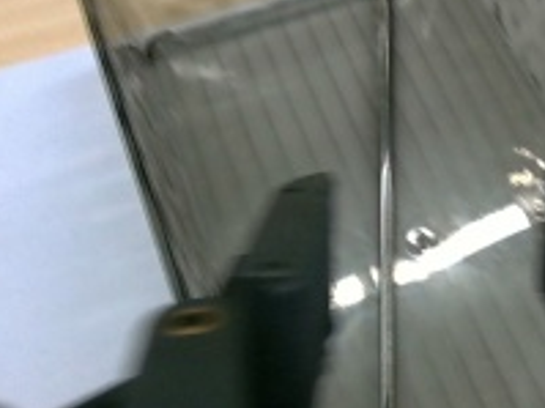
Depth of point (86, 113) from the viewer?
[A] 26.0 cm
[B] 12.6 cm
A
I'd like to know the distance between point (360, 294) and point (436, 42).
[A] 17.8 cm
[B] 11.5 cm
B
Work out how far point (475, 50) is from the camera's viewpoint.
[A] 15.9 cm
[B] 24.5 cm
B
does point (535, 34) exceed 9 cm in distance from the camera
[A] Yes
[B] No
A
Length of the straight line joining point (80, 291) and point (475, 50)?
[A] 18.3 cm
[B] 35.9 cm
A
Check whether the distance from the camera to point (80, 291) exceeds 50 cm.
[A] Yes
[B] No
B
